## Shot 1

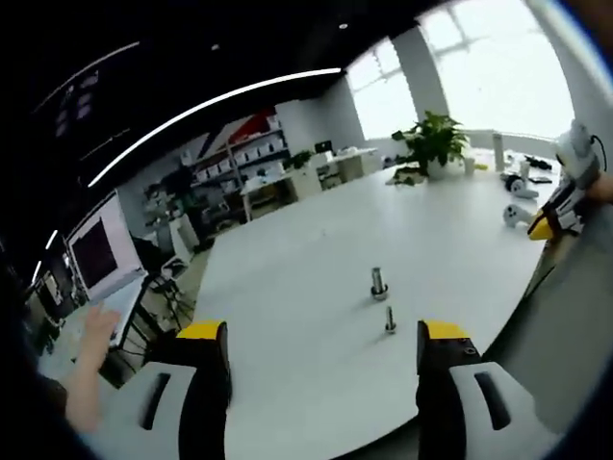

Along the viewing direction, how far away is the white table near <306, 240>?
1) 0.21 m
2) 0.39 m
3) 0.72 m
3)
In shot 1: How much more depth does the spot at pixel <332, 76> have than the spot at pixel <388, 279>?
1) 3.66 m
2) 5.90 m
1)
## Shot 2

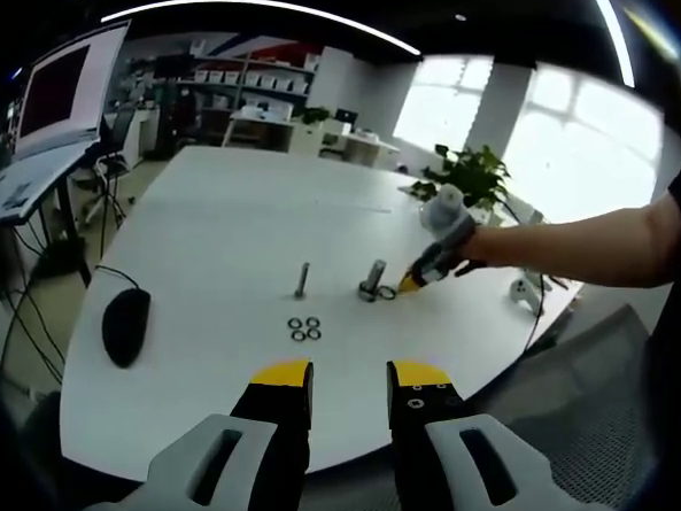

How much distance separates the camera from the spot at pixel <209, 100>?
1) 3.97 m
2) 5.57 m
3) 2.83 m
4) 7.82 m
1)
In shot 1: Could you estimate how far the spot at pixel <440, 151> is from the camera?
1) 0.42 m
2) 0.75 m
2)
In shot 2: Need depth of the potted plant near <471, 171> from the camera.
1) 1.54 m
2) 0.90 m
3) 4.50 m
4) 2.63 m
2)
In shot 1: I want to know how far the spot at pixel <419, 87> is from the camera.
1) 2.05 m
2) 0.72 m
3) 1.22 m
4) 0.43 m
1)
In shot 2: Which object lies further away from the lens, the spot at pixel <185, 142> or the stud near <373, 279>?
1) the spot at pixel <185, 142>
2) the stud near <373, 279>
1)
